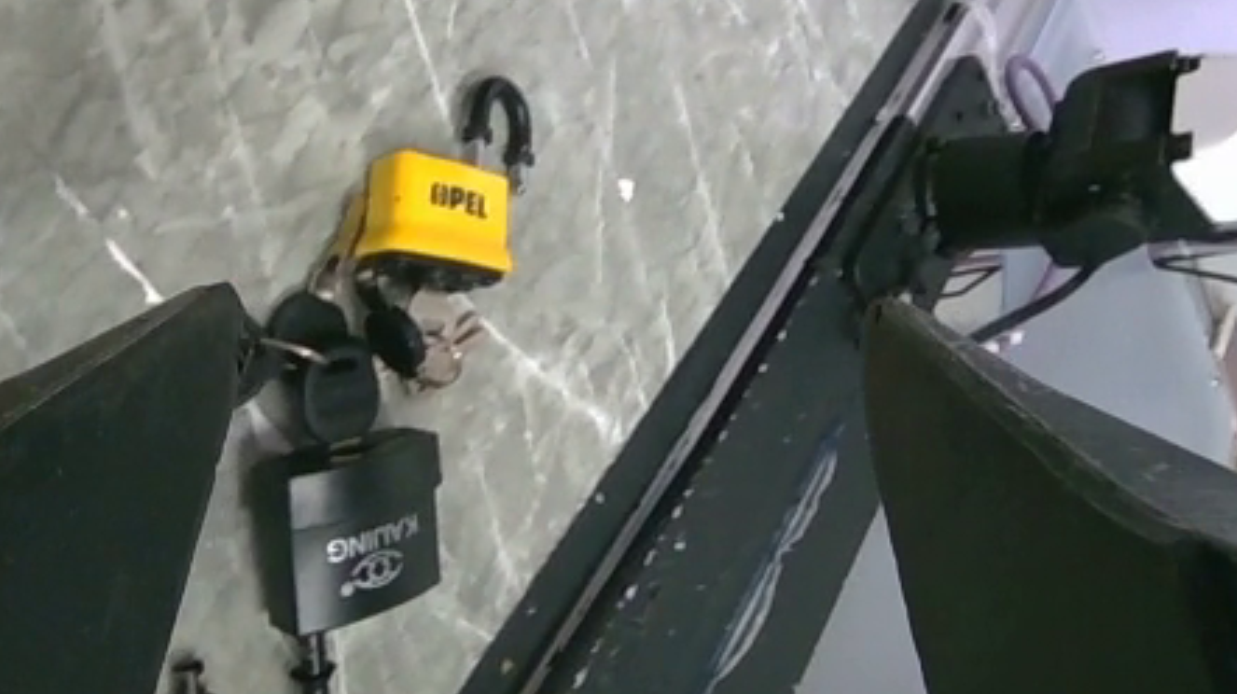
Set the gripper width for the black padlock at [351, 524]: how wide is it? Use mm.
52
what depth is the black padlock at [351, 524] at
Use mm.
314
